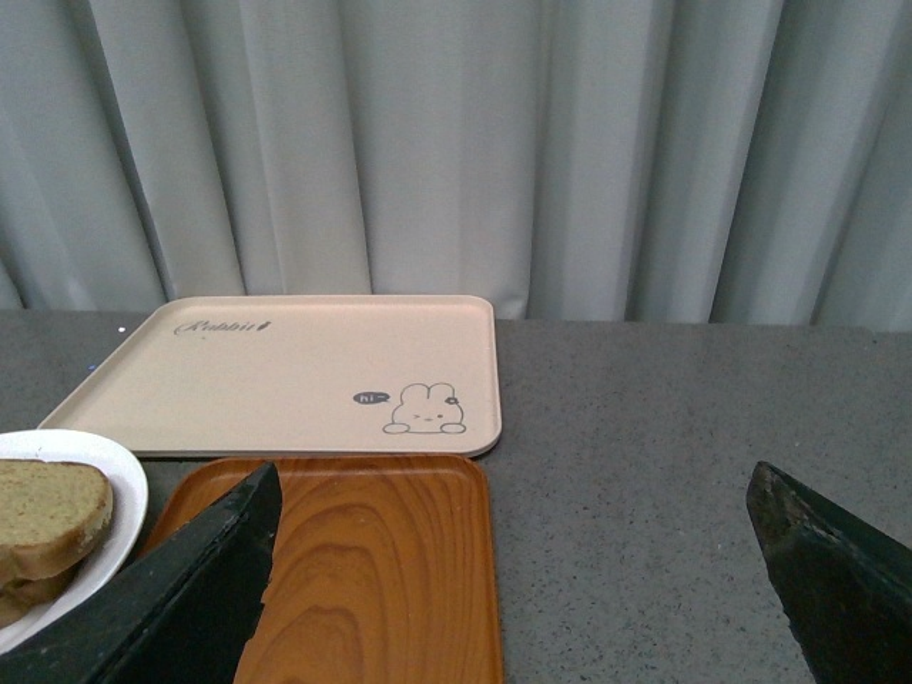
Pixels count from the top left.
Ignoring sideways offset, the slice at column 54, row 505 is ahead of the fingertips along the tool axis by 0.175m.
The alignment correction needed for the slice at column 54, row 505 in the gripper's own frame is 0.257m left and 0.188m down.
